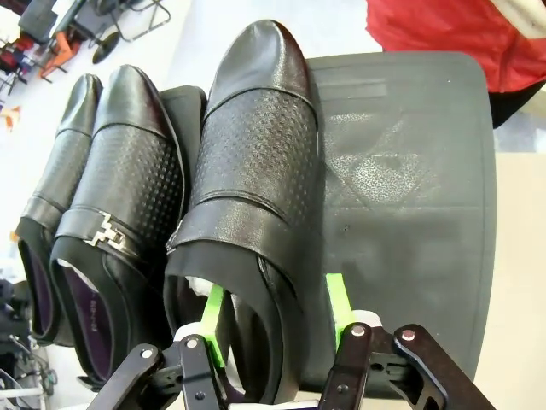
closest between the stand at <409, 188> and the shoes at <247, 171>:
the shoes
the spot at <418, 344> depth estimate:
86 mm
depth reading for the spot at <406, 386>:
89 mm
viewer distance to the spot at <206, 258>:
135 mm
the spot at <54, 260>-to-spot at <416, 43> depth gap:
195 mm
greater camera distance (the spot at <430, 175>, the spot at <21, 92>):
the spot at <21, 92>
